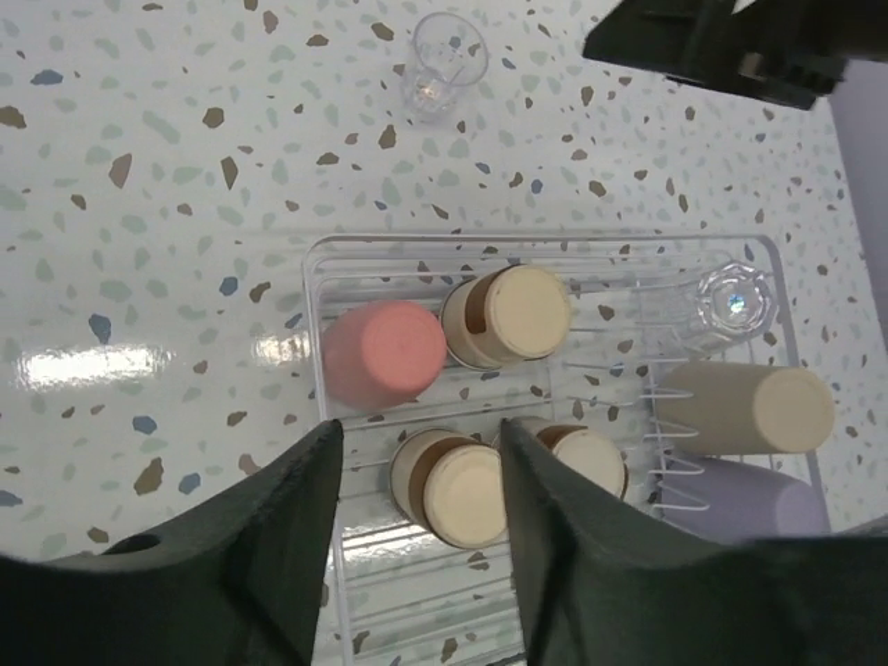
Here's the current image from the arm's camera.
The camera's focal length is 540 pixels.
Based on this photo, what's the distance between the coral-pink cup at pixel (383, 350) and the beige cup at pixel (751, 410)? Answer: 10.3 inches
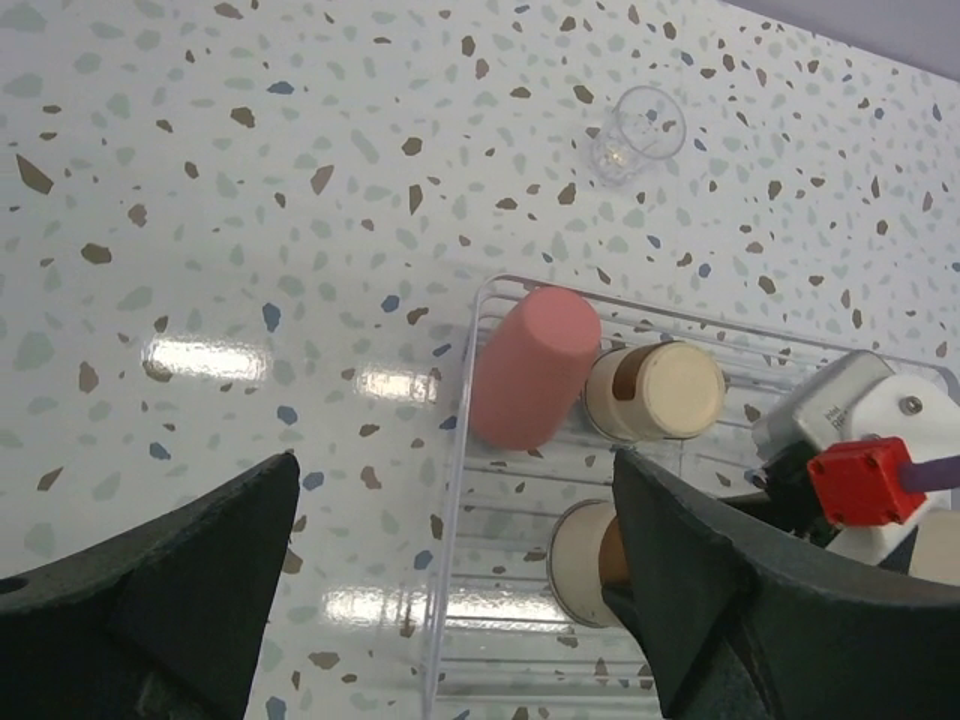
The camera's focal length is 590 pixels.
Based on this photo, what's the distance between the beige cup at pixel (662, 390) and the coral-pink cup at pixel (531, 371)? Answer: 3.7 inches
